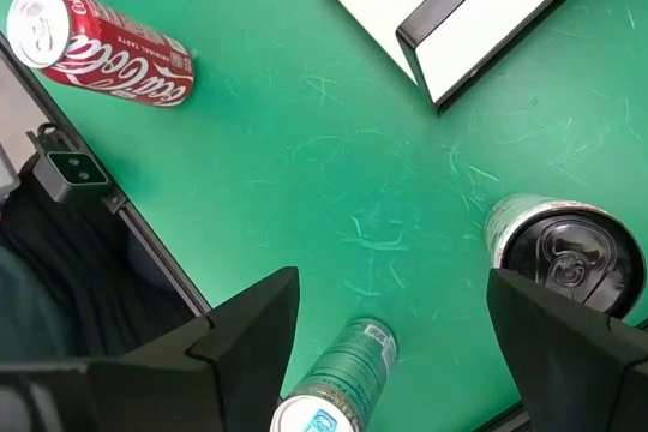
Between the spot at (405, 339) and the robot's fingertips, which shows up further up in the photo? the robot's fingertips
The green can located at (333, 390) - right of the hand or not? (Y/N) N
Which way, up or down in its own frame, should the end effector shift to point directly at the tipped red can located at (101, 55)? up
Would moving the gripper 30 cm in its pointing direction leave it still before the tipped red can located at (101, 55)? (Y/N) N
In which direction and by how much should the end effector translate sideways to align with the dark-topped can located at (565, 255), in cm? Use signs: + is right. 7.4
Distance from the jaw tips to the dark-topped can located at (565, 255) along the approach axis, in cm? 4.9
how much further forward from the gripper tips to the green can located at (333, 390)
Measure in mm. 88
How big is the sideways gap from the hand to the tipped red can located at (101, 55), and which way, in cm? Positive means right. -19.7
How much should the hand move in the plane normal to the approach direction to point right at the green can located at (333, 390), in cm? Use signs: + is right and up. (-2.8, -12.4)
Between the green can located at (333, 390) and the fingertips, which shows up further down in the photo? the green can located at (333, 390)
